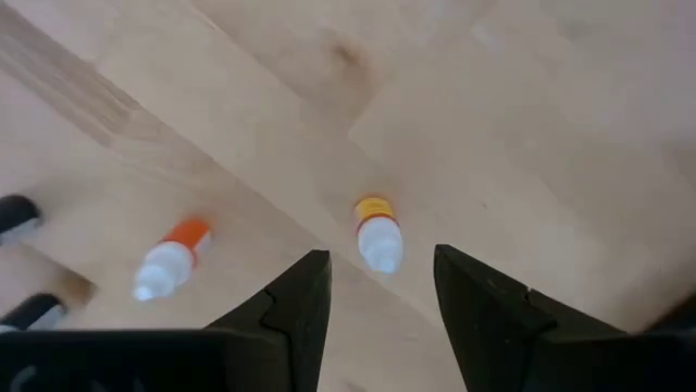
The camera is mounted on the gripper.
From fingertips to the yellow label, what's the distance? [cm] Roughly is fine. ~6 cm
